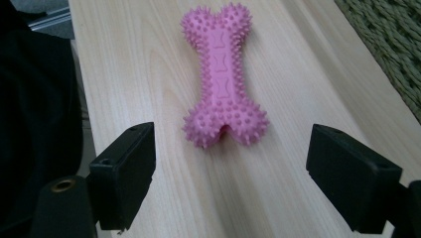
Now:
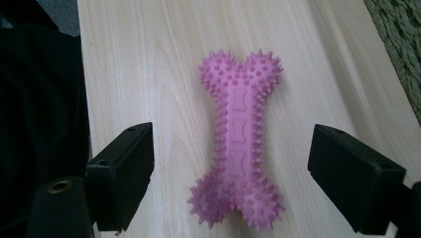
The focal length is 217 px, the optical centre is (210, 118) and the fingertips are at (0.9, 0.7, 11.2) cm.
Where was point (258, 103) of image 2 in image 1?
[234, 41]
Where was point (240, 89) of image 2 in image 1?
[218, 32]
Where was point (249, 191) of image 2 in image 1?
[235, 107]
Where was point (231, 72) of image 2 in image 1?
[209, 20]
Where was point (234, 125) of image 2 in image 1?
[216, 59]
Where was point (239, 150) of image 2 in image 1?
[223, 76]
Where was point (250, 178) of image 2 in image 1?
[235, 97]
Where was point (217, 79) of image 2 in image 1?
[197, 27]
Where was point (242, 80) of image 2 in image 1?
[219, 25]
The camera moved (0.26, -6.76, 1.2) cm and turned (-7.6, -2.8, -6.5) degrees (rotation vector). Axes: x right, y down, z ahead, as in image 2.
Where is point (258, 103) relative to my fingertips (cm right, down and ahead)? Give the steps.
Match in image 1: (234, 41)
Lens distortion: small
Without the rotation = (234, 41) rotated by (7.6, 2.8, 6.5) degrees = (257, 10)
Shift in y = 10 - 103 = -93 px
Pixels from centre = 10 - 118 = -108 px
Depth = (focal length · move down - pixels from centre · move ahead) / shift = (217 · (-6.76) - (-108) · 1.2) / (-93) = (-1466.92 - (-129.6)) / (-93) = -1337.32 / (-93) = 14.4 cm
Right of the camera = (x - centre x) · depth / focal length = (258 - 210) · 14.4 / 217 = 3.2 cm
Down from the camera = (y - centre y) · depth / focal length = (103 - 118) · 14.4 / 217 = -1.0 cm
From the fingertips = (right, down, depth) - fingertips = (3.2, -1.0, 14.4) - (0.9, 0.7, 11.2) = (2.3, -1.7, 3.2) cm
Between the fingers? no
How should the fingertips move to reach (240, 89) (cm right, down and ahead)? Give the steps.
Match in image 1: (218, 32)
Lens distortion: small
Without the rotation = (218, 32) rotated by (7.6, 2.8, 6.5) degrees = (242, -2)
Shift in y = -2 - 89 = -91 px
Pixels from centre = -2 - 118 = -120 px
Depth = (focal length · move down - pixels from centre · move ahead) / shift = (217 · (-6.76) - (-120) · 1.2) / (-91) = (-1466.92 - (-144)) / (-91) = -1322.92 / (-91) = 14.5 cm
Right of the camera = (x - centre x) · depth / focal length = (240 - 210) · 14.5 / 217 = 2.0 cm
Down from the camera = (y - centre y) · depth / focal length = (89 - 118) · 14.5 / 217 = -1.9 cm
From the fingertips = (right, down, depth) - fingertips = (2.0, -1.9, 14.5) - (0.9, 0.7, 11.2) = (1.1, -2.6, 3.3) cm
Between the fingers? no
